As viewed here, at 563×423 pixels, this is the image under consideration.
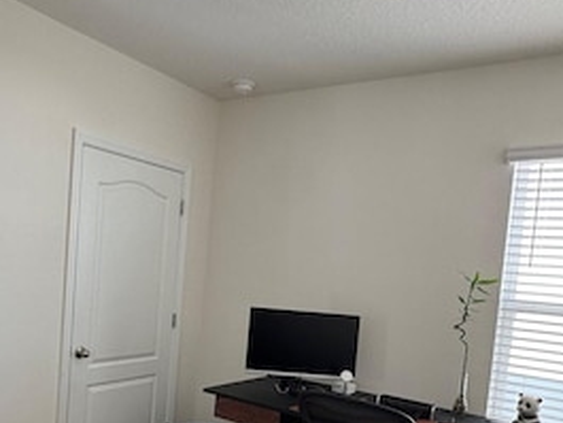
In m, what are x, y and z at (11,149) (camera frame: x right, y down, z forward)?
(-1.33, -0.28, 2.69)

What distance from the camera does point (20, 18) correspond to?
2755 mm

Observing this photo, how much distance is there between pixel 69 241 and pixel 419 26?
2.04 metres

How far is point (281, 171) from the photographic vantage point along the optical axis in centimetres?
375

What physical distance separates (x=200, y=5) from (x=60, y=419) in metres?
2.24

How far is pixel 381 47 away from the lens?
120 inches

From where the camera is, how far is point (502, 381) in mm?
2920

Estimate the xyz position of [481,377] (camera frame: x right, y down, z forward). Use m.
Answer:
(1.06, 0.91, 2.94)

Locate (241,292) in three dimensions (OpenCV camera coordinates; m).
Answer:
(-0.29, 0.59, 3.78)

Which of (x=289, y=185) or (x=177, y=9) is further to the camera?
(x=289, y=185)

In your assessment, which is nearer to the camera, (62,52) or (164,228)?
(62,52)

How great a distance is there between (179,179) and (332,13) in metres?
1.52

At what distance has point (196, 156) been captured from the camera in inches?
153

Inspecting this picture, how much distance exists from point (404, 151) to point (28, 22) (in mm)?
2085

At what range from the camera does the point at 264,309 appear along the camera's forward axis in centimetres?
335

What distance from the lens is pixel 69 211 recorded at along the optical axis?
2.96m

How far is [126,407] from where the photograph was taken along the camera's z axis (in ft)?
10.8

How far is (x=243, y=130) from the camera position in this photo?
3.96 meters

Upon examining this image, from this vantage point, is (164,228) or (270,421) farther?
(164,228)

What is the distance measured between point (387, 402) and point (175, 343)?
60.2 inches

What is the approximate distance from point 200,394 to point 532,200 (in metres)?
2.44
